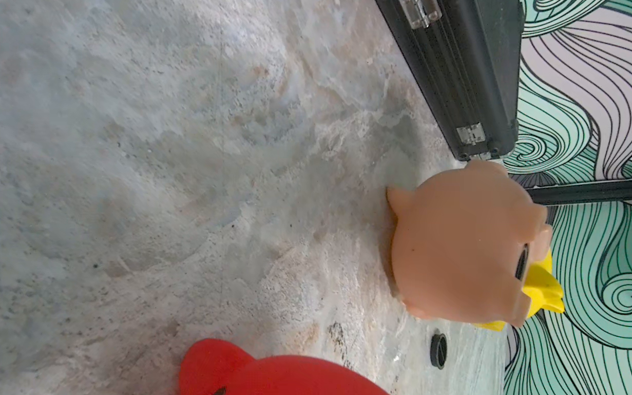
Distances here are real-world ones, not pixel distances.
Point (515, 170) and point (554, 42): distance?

12.9 inches

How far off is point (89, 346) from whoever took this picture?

4.5 inches

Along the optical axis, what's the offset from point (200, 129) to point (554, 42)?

16.7 inches

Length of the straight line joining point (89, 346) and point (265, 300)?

3.6 inches

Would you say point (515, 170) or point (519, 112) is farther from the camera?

point (515, 170)

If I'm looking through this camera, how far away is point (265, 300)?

7.4 inches

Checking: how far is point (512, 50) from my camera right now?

17.9 inches

